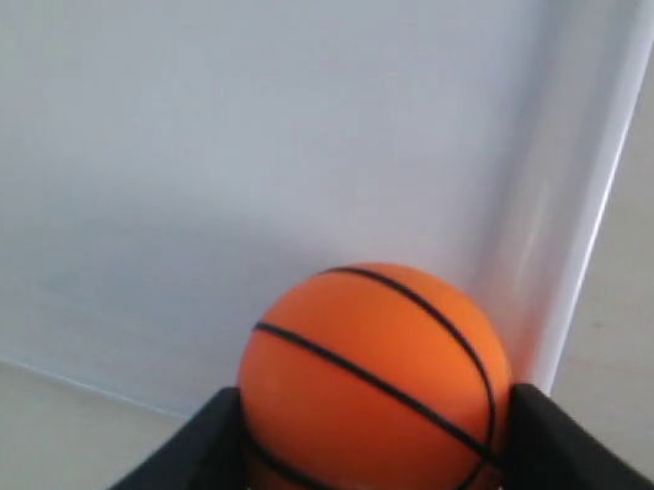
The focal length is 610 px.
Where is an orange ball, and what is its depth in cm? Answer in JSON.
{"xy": [373, 372], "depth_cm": 10.1}
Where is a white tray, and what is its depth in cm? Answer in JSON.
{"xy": [190, 154], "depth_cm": 16.7}
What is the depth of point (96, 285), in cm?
17.7
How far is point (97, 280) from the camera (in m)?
0.177
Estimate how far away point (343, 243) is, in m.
0.160
